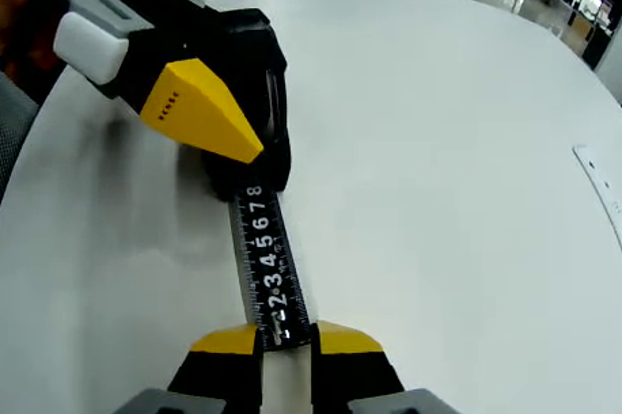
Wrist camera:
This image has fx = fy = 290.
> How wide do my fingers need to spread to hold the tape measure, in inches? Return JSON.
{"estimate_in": 0.9}
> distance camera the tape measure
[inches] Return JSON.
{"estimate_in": 4.8}
